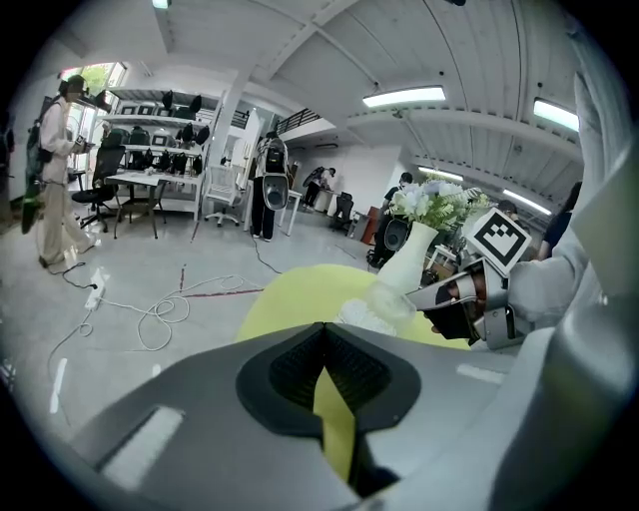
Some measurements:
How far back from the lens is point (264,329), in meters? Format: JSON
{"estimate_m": 0.181}

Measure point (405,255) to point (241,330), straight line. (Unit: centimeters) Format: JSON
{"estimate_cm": 33.0}

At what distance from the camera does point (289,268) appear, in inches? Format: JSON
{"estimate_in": 63.7}

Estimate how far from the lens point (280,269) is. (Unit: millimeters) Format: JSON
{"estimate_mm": 1538}

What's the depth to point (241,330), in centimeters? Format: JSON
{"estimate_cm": 18.0}

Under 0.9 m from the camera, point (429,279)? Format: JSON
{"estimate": false}

